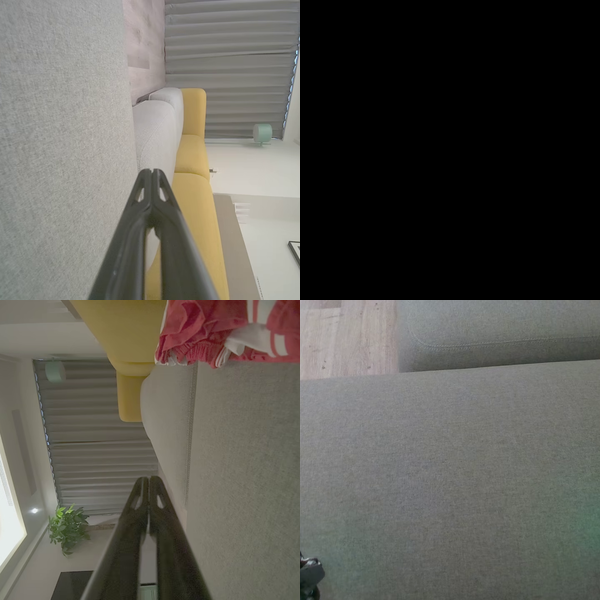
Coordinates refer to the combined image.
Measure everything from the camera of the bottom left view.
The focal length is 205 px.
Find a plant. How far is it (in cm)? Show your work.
Position in the image: (67, 527)
Endpoints: (50, 541), (83, 514)
Span in pixels = √((83 − 50)² + (541 − 514)²) = 43 px
True span ≈ 69.7 cm
Distance = focal length × true span ÷ span in pixels = 205 × 69.7 ÷ 43 = 332.3 cm
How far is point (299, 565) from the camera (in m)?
0.139
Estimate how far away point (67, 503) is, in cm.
420.8
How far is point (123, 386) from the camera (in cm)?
266.4
